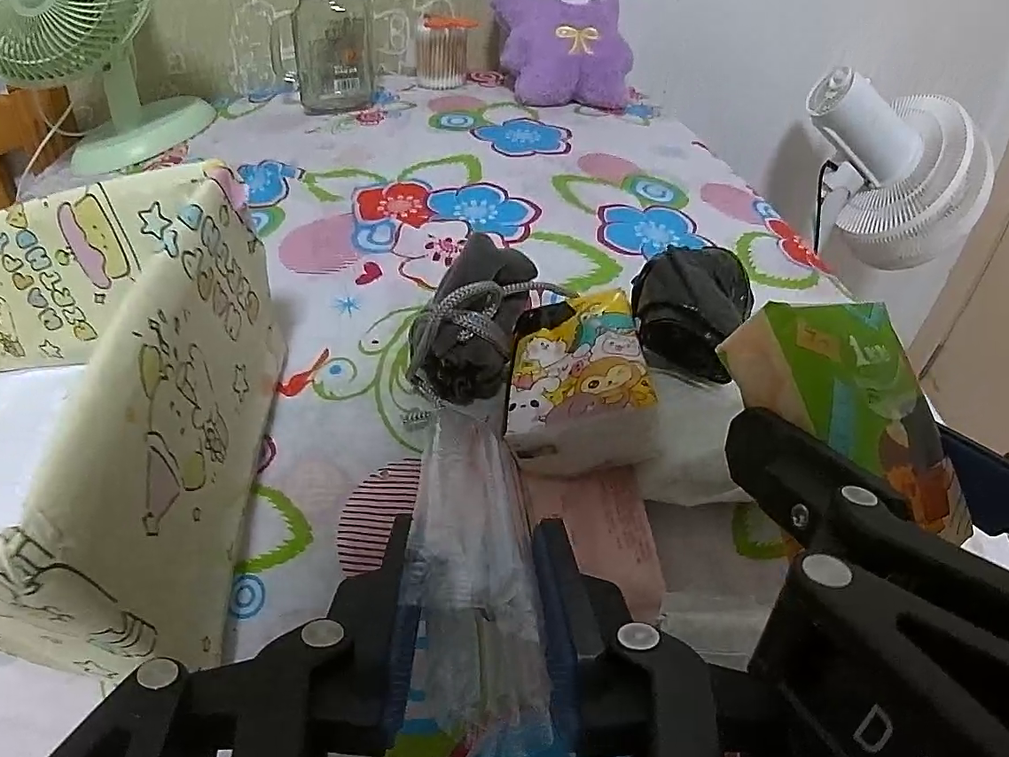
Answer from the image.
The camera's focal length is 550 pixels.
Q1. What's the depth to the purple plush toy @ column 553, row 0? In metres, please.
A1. 0.436 metres.

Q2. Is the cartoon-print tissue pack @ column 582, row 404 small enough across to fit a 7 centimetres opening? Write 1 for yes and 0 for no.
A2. 1

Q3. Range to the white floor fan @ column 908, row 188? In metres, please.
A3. Close to 0.491 metres.

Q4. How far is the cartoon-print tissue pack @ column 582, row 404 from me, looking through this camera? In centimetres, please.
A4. About 17.0 centimetres from the camera.

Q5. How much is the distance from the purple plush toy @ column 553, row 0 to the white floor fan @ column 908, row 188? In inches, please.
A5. Just about 19.4 inches.

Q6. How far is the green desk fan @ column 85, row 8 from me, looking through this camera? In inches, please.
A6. Looks like 10.9 inches.

